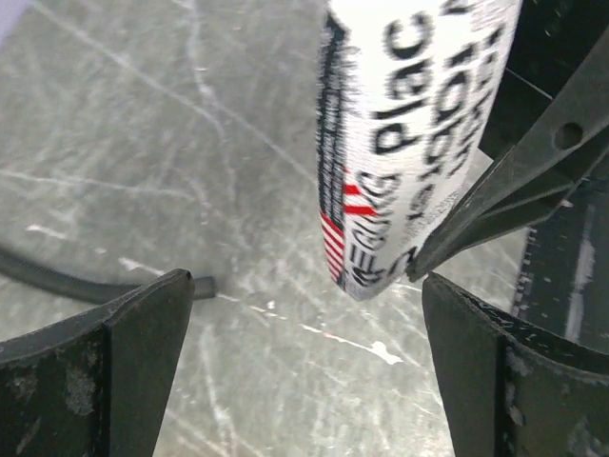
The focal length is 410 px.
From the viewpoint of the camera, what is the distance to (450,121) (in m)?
0.102

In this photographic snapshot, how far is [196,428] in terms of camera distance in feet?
1.367

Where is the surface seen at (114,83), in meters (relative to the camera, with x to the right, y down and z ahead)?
(-0.240, -0.184, 0.529)

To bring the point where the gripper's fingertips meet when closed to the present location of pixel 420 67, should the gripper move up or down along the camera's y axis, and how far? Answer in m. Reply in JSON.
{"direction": "up", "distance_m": 0.052}

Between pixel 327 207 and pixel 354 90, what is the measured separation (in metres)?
0.054

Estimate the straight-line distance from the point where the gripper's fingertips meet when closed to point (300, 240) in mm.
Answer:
323

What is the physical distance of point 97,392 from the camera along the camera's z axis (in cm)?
8.9

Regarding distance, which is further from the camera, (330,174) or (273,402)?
(273,402)

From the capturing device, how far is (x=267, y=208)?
483 mm

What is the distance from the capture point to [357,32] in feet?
0.252

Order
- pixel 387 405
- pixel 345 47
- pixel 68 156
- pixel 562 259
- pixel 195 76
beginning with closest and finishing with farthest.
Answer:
pixel 345 47, pixel 387 405, pixel 562 259, pixel 68 156, pixel 195 76

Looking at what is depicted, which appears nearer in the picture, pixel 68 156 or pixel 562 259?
pixel 562 259

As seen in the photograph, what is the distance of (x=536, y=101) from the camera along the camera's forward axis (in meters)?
0.168

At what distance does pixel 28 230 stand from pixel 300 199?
0.310m

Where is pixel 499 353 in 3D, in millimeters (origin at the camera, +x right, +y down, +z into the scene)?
(40, 26, 82)

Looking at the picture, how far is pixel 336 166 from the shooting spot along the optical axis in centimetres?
11.3

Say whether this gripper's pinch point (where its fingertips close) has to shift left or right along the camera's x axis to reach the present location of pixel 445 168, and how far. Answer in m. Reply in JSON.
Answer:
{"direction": "right", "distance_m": 0.041}

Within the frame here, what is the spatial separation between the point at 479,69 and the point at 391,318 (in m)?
0.381

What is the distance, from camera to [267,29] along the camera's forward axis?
0.555 meters

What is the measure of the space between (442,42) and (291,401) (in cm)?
40.6

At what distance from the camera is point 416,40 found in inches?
3.13

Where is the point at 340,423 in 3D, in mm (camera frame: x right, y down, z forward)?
(37, 200, 418)

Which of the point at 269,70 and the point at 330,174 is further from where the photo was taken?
the point at 269,70

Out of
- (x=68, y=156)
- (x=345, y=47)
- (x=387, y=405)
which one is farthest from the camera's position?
(x=68, y=156)

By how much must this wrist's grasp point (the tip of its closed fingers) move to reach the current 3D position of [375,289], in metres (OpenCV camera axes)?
(0.030, 0.008, 0.026)

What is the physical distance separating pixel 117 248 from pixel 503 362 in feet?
1.516

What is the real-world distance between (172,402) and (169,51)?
1.403 ft
